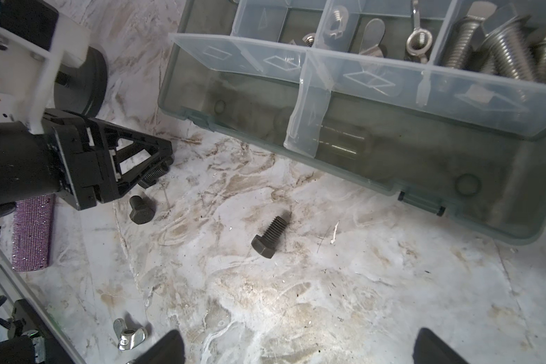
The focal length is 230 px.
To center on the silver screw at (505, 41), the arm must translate right.
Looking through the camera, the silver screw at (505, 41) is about 13.3 centimeters away.
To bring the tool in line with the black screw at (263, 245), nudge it left.
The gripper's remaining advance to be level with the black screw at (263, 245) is 10.7 centimeters.
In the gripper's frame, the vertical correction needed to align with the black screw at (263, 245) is 3.1 centimeters down.
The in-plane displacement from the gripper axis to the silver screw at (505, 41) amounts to 11.6 centimeters to the right and 10.7 centimeters up.
